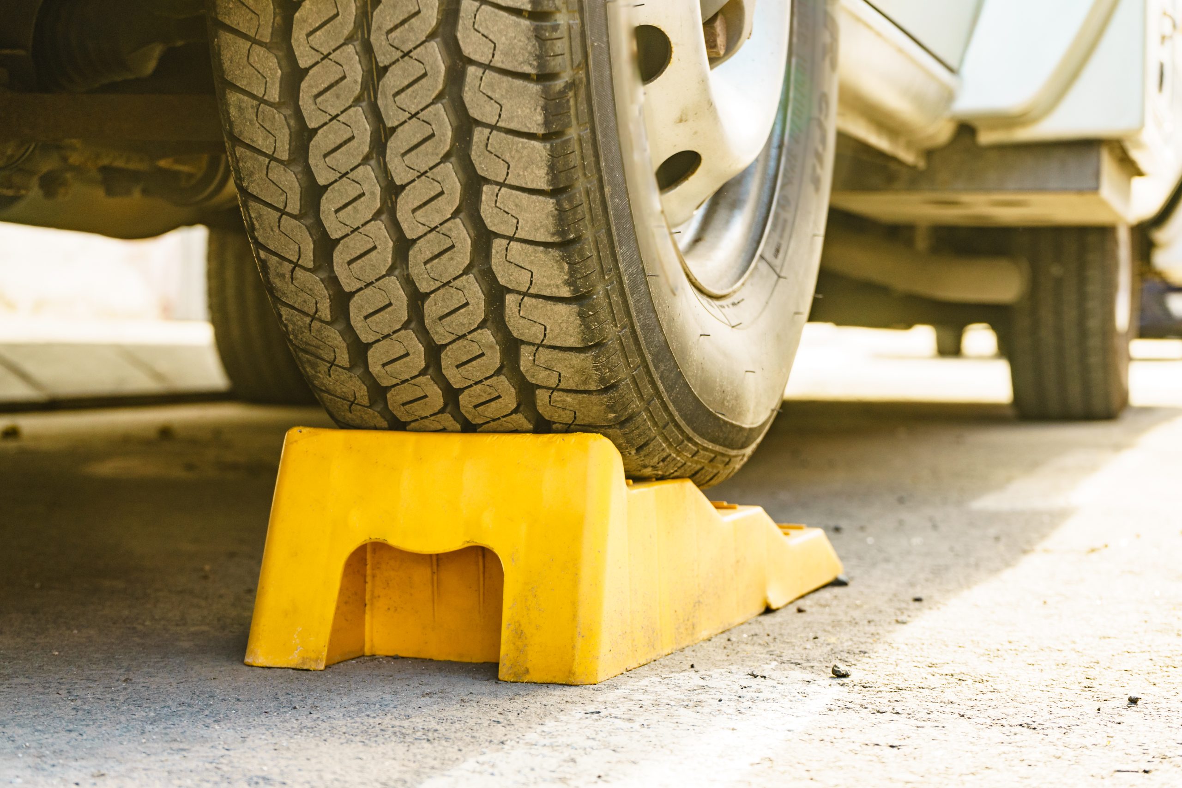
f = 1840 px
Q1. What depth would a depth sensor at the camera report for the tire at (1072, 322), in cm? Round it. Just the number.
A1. 401

